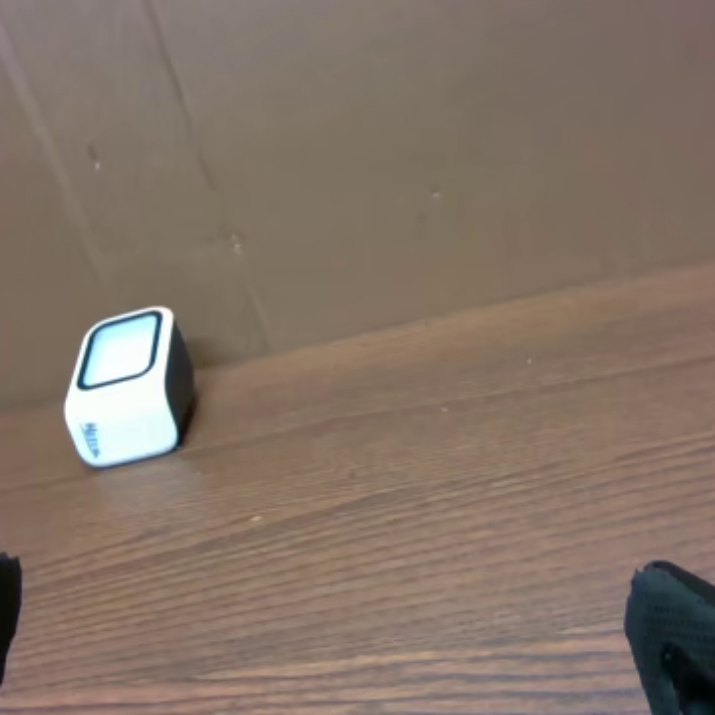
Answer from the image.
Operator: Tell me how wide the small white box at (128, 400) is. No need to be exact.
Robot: 11 cm.
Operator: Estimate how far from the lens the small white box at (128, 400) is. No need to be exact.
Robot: 52 cm.
